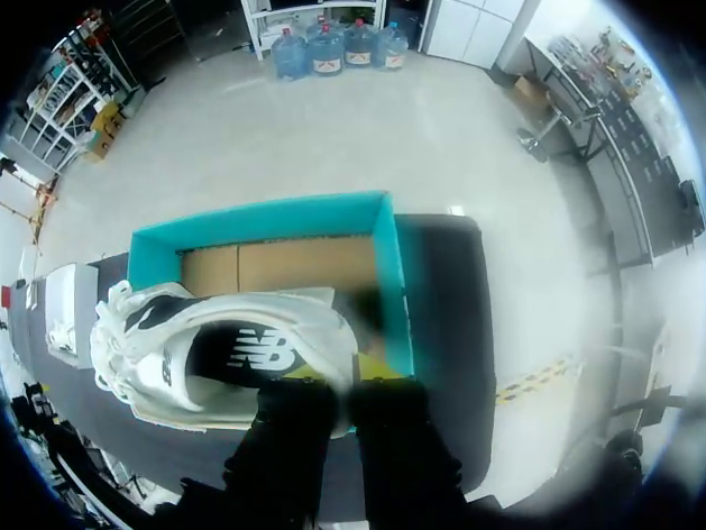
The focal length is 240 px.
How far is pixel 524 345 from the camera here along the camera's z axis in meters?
1.119

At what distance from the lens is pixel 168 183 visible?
127.7 centimetres

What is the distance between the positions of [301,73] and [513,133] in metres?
1.871

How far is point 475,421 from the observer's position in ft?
1.194

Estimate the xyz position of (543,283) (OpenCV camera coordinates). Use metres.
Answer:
(1.270, 0.118, 1.193)

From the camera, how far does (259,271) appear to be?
1.319ft

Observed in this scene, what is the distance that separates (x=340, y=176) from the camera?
1297 millimetres

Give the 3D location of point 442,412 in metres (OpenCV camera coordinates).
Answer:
(0.175, 0.283, 0.369)

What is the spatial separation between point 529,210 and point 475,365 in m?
1.481

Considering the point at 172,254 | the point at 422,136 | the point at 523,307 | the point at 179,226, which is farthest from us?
the point at 422,136

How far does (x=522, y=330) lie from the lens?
1.137 m

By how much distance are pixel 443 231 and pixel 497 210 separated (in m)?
1.171

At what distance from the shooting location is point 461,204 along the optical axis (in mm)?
1286

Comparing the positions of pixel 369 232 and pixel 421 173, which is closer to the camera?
pixel 369 232

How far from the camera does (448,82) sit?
1553 mm

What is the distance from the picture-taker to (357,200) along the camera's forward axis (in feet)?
0.936

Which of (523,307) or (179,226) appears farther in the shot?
(523,307)

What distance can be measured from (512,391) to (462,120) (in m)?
1.947

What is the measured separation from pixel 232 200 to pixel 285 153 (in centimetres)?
43.6

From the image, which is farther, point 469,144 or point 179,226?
point 469,144

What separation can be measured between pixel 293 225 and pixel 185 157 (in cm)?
170.3

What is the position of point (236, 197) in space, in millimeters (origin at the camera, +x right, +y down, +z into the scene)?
(-698, -410, 1260)

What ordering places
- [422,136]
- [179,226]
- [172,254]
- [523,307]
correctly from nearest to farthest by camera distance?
[179,226], [172,254], [523,307], [422,136]
